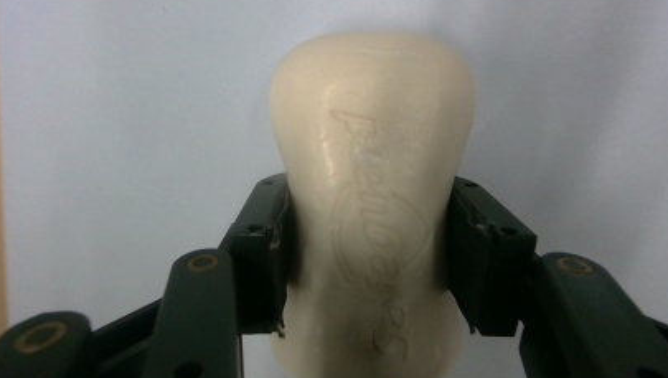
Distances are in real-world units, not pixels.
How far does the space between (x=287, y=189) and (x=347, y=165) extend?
2.1 cm

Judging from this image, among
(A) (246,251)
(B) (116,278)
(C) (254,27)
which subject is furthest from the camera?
(B) (116,278)

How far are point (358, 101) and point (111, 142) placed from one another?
3.55 inches

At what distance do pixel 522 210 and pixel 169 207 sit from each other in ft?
0.378

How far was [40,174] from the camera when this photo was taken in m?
0.119

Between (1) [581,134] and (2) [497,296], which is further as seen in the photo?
(1) [581,134]

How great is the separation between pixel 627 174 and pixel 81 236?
0.180m

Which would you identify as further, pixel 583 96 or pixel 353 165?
pixel 583 96

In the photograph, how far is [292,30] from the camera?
0.336ft

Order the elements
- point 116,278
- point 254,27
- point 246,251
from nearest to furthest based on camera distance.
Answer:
point 246,251, point 254,27, point 116,278

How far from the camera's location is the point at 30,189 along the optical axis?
12.1cm

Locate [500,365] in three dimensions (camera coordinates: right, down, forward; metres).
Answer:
(0.060, 0.064, 0.130)

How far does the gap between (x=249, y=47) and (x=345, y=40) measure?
3.9 cm

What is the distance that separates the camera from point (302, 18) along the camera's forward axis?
10.1 cm

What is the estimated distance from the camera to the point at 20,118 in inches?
4.49

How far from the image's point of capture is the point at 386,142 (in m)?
0.068

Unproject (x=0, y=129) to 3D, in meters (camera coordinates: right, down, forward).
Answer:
(-0.109, -0.019, 0.115)

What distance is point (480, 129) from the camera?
107mm

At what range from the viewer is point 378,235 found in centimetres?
7.0

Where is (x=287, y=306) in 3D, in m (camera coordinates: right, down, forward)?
(-0.010, 0.026, 0.081)

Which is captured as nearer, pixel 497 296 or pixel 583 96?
pixel 497 296

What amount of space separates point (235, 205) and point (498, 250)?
0.082 metres

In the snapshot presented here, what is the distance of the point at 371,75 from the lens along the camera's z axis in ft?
0.227
